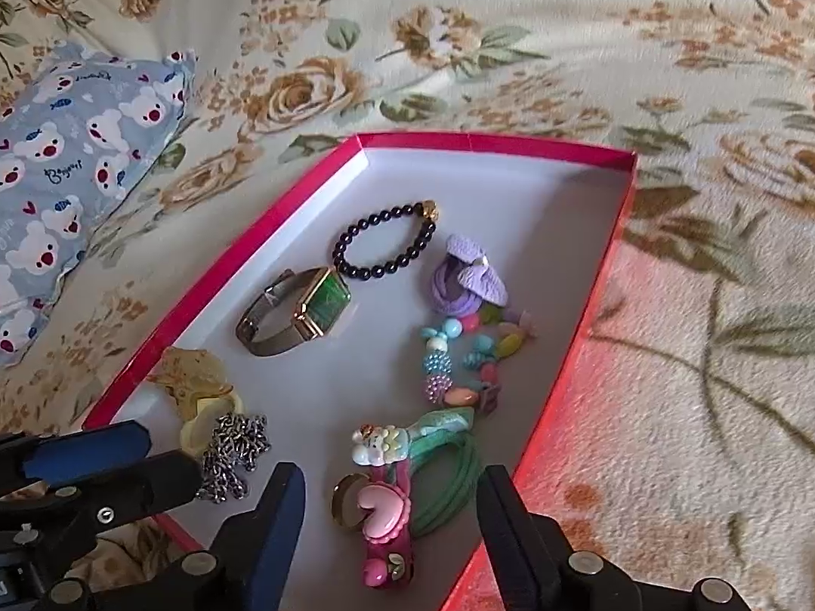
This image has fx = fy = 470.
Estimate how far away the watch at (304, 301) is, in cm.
25.1
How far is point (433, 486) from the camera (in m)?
0.167
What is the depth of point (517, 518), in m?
0.091
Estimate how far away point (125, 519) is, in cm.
12.2
